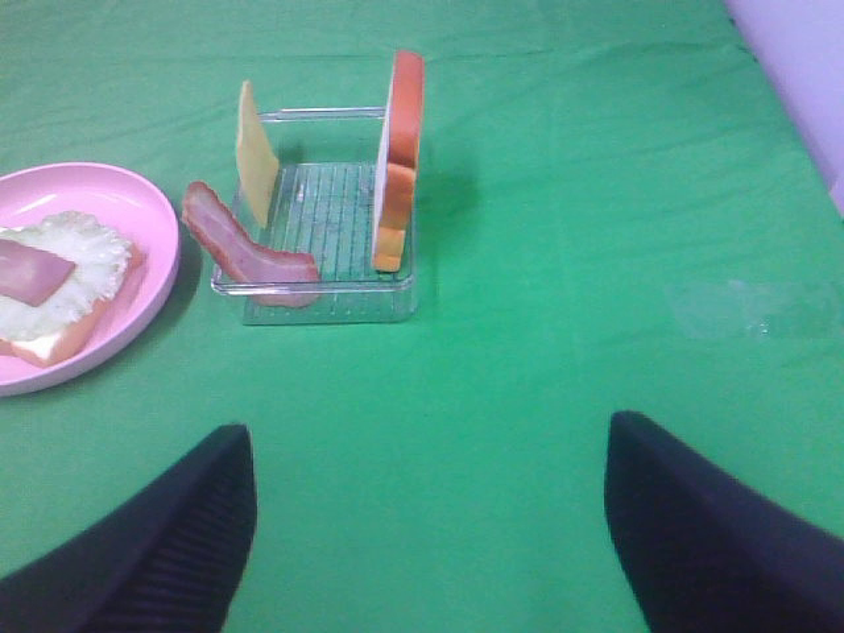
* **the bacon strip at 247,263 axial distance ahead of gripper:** 330 millimeters
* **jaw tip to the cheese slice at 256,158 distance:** 441 millimeters
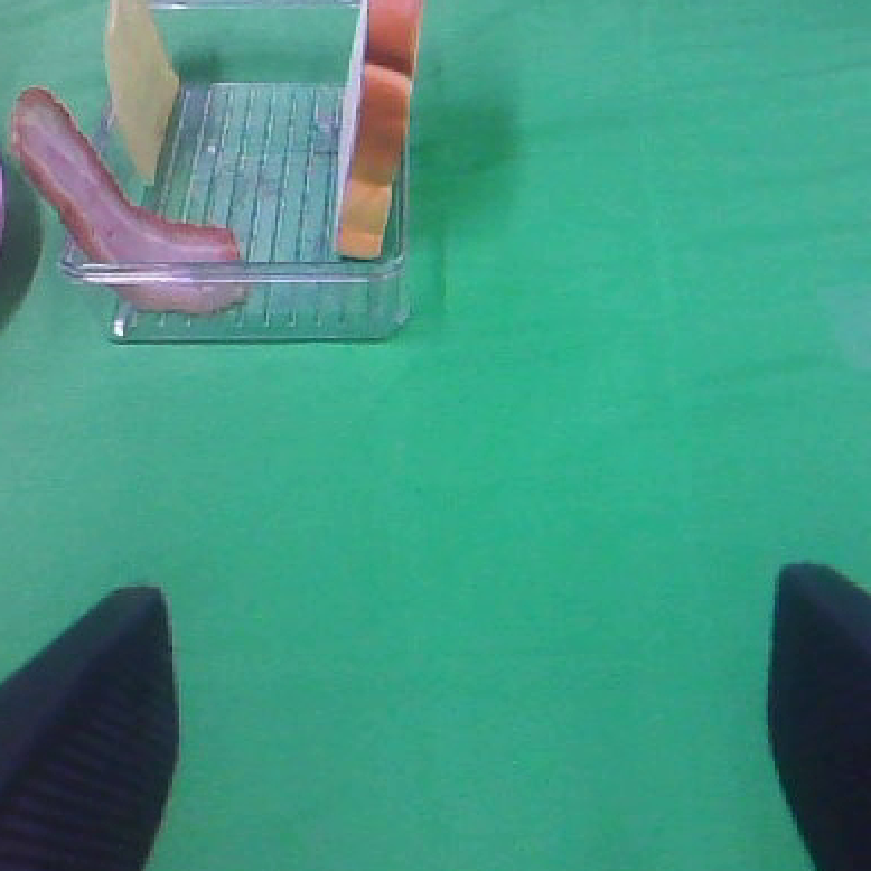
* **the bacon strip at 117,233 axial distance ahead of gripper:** 338 millimeters
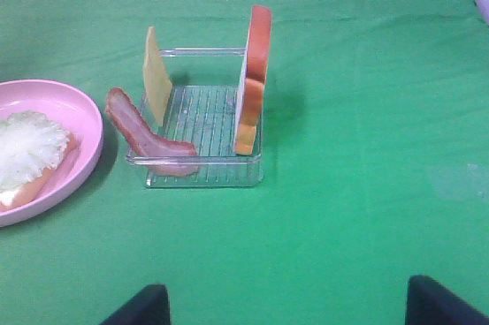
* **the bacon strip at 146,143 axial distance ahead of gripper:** 338 millimeters
